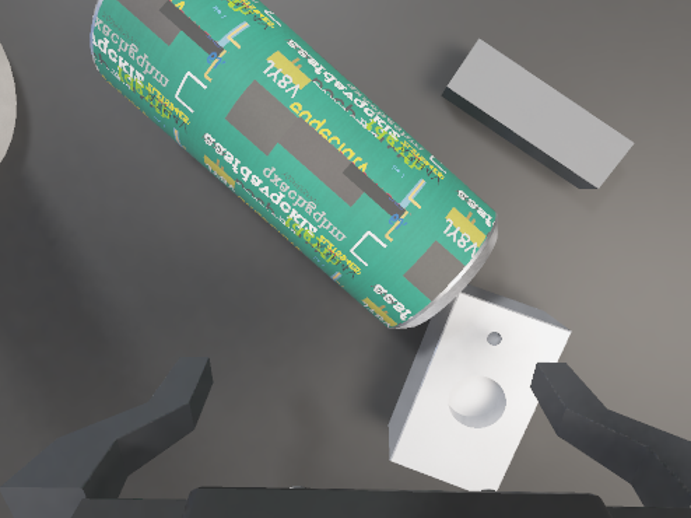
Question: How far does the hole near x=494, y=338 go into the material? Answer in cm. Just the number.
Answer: 0.4

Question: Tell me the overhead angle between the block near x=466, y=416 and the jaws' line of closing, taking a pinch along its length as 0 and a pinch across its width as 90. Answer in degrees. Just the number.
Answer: 72

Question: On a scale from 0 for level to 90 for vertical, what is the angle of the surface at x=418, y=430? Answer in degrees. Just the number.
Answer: 0

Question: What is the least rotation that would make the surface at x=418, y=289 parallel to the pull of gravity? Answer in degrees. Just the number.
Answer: 75

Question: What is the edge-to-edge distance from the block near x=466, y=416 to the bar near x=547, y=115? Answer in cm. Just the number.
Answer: 4.9

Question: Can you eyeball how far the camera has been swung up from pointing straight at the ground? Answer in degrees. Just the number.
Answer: 11

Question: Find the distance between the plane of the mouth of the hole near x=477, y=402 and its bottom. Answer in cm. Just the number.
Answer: 0.8

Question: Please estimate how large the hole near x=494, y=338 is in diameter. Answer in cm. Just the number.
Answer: 0.5

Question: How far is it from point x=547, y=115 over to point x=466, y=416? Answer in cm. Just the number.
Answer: 11.4

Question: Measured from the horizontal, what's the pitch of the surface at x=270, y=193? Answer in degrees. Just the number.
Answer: 35

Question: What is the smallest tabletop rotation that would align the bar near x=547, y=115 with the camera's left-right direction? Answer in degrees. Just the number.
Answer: 34

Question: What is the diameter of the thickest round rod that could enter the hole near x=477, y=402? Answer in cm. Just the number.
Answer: 2.0

